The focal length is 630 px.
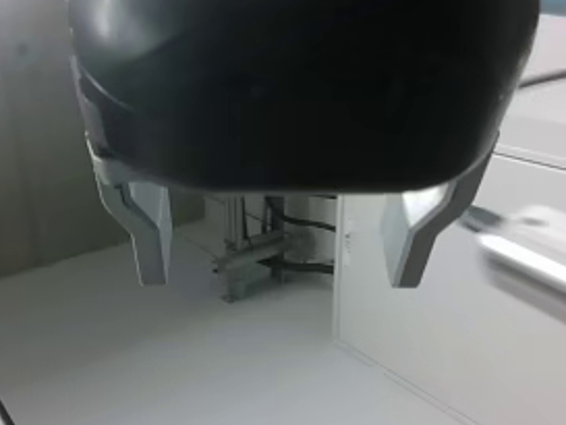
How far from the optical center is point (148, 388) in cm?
176.6

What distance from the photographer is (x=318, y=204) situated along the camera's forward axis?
89.40 inches

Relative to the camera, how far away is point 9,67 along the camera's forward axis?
6.950 feet

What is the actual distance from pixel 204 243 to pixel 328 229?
0.70m

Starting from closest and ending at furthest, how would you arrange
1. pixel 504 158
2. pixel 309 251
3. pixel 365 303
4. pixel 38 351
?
1. pixel 504 158
2. pixel 365 303
3. pixel 38 351
4. pixel 309 251

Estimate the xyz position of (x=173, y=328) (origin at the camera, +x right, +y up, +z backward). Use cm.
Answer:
(-36.6, -38.7, -206.5)

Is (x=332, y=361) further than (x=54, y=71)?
No

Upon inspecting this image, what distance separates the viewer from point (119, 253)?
2.61 metres

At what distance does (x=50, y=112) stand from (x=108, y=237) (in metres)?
0.58

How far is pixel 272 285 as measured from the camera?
2.33 metres

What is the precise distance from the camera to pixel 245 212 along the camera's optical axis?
221.5 cm

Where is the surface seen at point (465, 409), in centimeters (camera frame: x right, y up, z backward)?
(45.2, -49.1, -159.5)

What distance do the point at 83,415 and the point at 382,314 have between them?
0.86m

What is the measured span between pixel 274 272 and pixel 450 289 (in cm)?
90.8

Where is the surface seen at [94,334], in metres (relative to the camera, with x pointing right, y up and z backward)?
(-0.622, -0.404, -2.027)

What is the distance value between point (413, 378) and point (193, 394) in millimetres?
604

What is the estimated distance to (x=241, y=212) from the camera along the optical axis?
2188 mm

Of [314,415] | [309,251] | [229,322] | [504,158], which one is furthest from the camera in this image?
[309,251]

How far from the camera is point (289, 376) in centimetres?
181.8

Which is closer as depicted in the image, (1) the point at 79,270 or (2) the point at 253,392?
(2) the point at 253,392

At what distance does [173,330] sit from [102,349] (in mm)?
237

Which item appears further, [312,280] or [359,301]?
[312,280]

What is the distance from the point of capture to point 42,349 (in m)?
1.94
